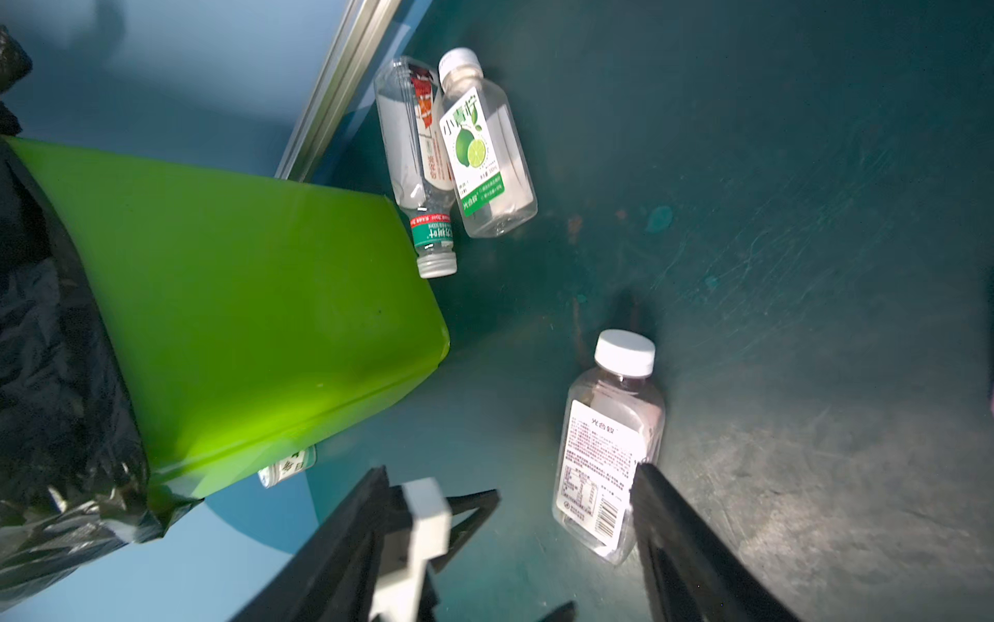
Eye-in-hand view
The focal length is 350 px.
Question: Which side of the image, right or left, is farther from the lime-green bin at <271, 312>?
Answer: right

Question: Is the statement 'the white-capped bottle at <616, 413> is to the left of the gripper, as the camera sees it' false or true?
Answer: false

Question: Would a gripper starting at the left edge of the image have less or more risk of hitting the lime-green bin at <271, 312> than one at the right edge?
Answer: more

